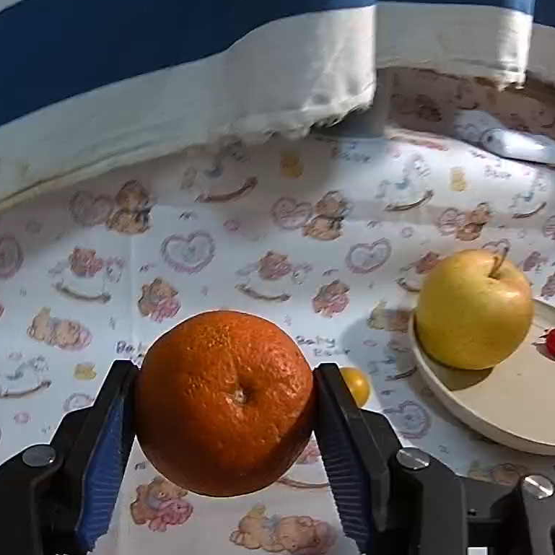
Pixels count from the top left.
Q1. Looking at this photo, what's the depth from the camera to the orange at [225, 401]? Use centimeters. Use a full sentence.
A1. The distance between the lens and the orange at [225, 401] is 9.8 centimeters.

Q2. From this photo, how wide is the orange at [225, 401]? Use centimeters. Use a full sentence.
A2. The span of the orange at [225, 401] from edge to edge is 4.4 centimeters.

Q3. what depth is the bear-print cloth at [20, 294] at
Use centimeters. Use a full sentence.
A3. The camera is separated from the bear-print cloth at [20, 294] by 29.4 centimeters.

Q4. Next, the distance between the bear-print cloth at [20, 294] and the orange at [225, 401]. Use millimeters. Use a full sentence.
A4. Going straight from the bear-print cloth at [20, 294] to the orange at [225, 401] covers 244 millimeters.

